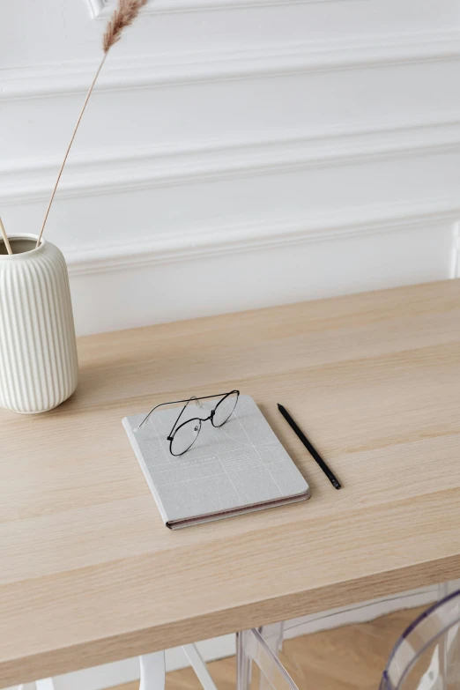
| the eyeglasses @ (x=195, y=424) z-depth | 128.6 cm. |
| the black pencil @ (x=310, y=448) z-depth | 125.5 cm. |
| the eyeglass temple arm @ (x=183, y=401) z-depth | 132.7 cm. |
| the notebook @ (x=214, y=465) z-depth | 121.7 cm. |
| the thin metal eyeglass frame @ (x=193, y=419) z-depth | 128.6 cm. |
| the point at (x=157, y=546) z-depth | 112.8 cm. |
